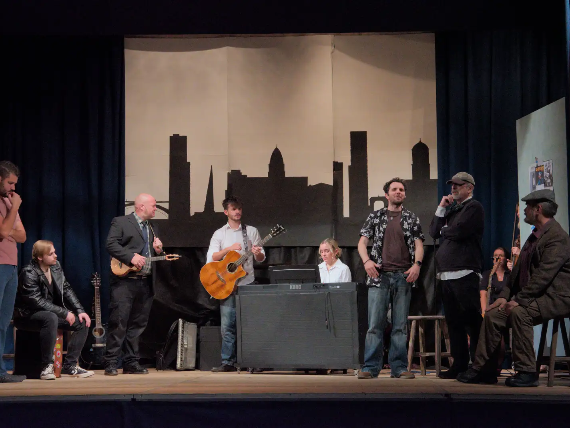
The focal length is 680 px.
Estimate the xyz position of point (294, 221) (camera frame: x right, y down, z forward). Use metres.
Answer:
(0.10, 0.08, 7.21)

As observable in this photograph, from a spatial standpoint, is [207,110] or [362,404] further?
[207,110]

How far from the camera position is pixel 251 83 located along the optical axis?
24.3 feet

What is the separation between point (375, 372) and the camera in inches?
205

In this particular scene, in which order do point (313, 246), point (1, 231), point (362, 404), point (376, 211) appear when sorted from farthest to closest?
point (313, 246) > point (376, 211) > point (1, 231) > point (362, 404)

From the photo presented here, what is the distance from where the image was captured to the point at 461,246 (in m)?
5.06

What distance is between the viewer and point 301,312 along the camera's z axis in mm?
5484

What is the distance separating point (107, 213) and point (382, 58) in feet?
11.3

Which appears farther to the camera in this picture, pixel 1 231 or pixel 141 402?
pixel 1 231

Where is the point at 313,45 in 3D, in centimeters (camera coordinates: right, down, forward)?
(31, -184, 740)

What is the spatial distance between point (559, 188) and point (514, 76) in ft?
6.83

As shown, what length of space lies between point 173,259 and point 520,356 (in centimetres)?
353

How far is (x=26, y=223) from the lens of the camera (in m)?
7.37

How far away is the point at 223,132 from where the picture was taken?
737 centimetres

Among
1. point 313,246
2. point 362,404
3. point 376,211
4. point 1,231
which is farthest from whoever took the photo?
point 313,246

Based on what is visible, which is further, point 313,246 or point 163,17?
point 313,246

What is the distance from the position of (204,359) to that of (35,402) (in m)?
3.23

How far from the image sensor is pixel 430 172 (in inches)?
285

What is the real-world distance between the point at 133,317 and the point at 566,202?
393 centimetres

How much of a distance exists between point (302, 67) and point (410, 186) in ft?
5.72

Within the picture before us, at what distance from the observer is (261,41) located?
743cm

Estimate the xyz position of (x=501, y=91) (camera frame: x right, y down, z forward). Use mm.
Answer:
(2302, -1299, 7257)

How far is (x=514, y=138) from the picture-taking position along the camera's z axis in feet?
23.6
